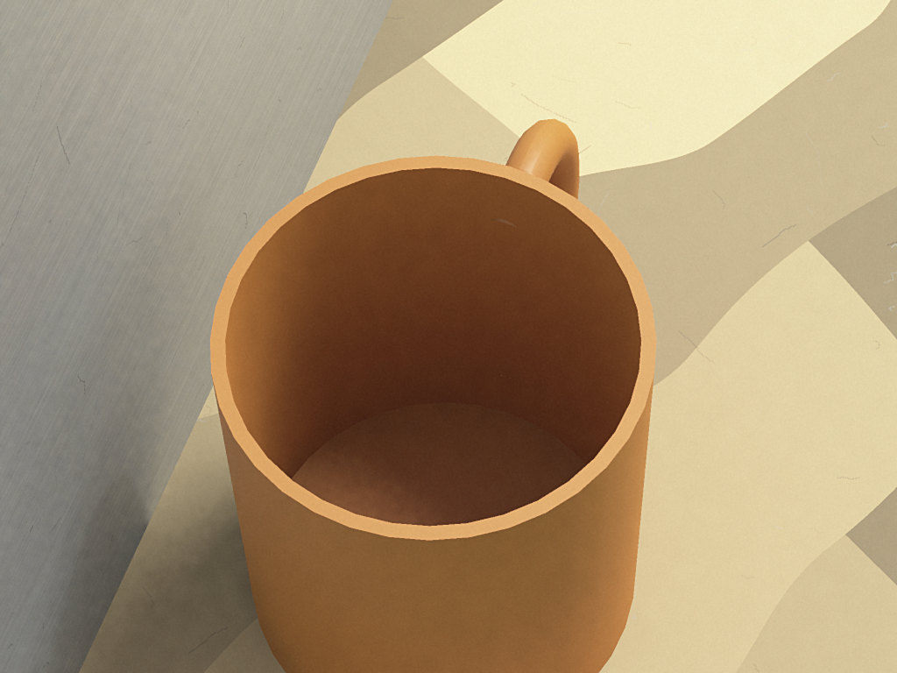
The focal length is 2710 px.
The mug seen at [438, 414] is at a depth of 64.1 cm.
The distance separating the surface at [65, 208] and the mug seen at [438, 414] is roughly 15.0 cm.
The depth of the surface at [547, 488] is 63.0 cm.
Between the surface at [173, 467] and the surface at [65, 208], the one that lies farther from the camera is the surface at [173, 467].
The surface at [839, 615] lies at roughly 61.7 cm from the camera.
